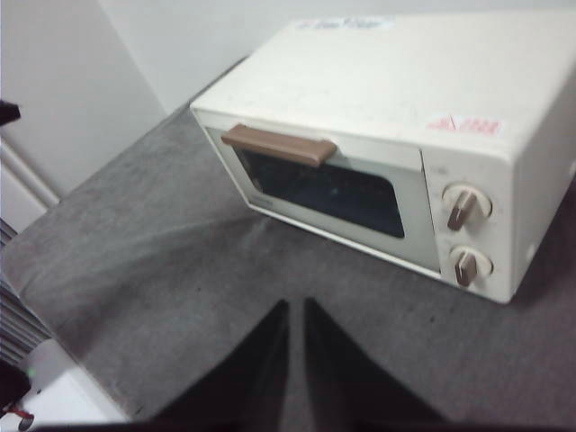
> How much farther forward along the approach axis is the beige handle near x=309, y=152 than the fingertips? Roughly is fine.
Estimated 25 centimeters.
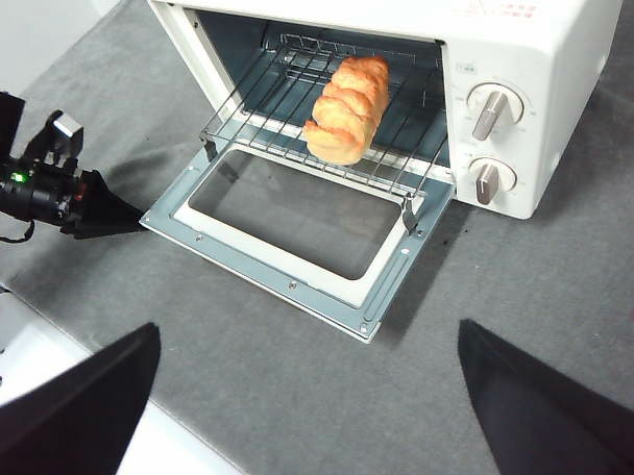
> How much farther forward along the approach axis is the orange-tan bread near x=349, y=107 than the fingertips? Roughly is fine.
Estimated 31 centimeters.
